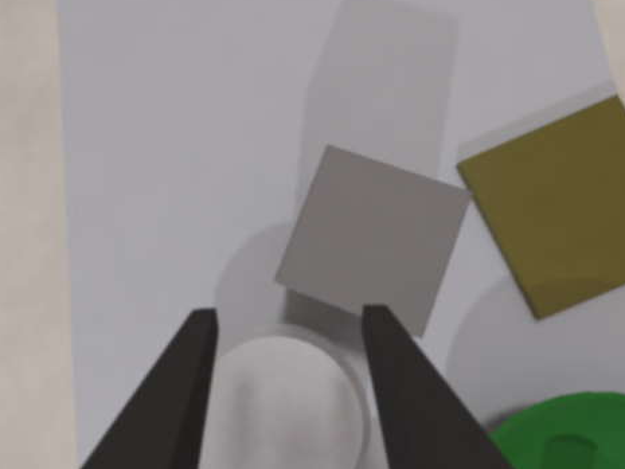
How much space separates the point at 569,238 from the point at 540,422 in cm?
9.3

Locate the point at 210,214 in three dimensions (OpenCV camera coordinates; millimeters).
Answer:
(-61, -11, 225)

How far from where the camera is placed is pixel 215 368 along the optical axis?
0.176 meters

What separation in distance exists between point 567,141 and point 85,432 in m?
0.306

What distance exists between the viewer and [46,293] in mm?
218

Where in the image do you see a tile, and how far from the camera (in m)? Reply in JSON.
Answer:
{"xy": [581, 207], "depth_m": 0.215}

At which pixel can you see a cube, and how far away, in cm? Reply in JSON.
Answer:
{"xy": [374, 238], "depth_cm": 15.8}

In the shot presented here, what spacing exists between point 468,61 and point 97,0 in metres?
0.237

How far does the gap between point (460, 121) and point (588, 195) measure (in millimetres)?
76

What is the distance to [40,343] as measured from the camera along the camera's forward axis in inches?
8.40

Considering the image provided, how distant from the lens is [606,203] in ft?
0.706

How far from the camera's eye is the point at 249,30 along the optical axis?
9.65 inches

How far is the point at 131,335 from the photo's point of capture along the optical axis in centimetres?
21.3

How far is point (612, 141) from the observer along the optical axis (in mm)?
221

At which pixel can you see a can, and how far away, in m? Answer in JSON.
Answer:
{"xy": [284, 425], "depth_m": 0.171}

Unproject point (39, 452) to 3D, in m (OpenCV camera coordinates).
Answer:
(-0.153, 0.122, 0.203)

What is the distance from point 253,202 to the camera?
22.5 cm
